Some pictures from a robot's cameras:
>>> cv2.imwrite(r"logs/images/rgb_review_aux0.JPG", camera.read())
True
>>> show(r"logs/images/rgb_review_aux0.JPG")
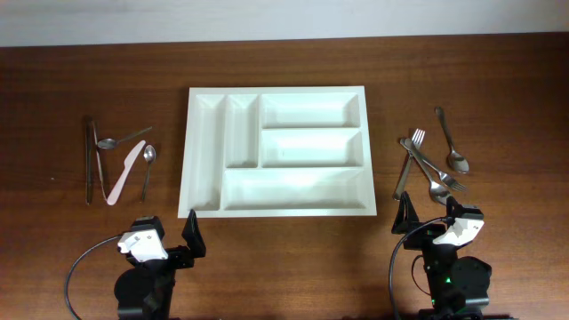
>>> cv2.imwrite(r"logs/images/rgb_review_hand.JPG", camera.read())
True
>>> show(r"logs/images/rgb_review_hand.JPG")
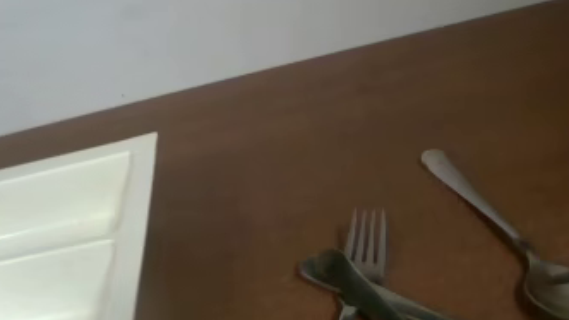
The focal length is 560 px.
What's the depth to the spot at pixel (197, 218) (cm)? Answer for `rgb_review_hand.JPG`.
41.1
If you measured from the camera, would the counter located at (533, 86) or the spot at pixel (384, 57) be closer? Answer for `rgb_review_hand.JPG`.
counter located at (533, 86)
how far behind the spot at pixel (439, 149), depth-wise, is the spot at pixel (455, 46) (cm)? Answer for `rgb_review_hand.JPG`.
14.2
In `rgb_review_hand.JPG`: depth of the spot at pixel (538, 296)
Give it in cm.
29.6
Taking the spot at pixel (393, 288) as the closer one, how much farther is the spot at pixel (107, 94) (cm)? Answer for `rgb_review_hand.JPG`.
29.3
